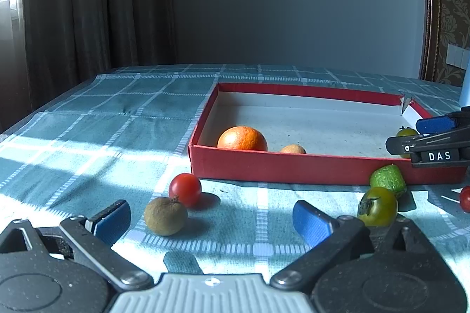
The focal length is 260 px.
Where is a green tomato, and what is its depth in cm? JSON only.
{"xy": [378, 208], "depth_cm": 15.5}
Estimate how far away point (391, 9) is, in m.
0.84
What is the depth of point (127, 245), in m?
0.16
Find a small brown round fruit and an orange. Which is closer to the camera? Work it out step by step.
Small brown round fruit: at (165, 214), depth ~ 16.7 cm
Orange: at (241, 138), depth ~ 22.2 cm
Comparison: 16.7 < 22.2
Closer: small brown round fruit
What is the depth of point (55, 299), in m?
0.04
